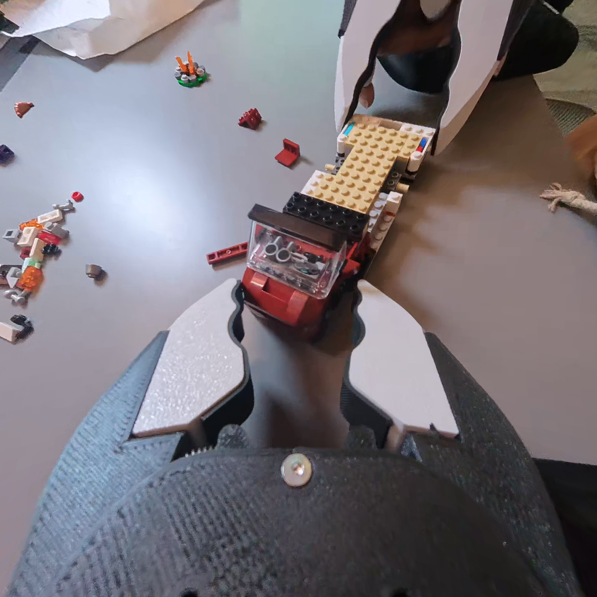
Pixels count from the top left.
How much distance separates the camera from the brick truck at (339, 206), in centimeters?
13.8 centimetres

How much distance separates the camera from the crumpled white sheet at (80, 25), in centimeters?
27.4 centimetres

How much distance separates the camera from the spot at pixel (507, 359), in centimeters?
14.6 centimetres

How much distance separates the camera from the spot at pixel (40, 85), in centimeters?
28.2 centimetres

